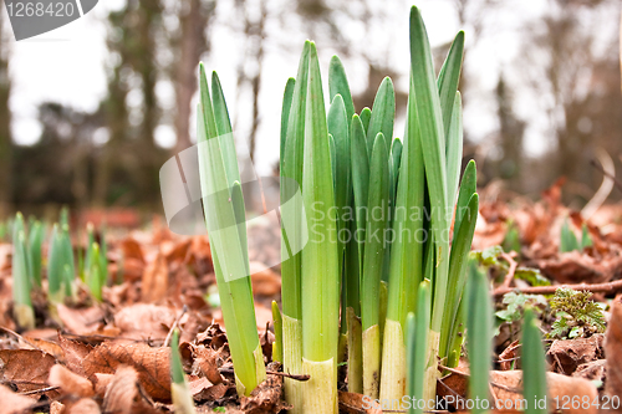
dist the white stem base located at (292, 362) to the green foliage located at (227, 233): 6 cm
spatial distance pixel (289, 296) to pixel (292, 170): 5 cm
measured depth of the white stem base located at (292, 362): 21 cm
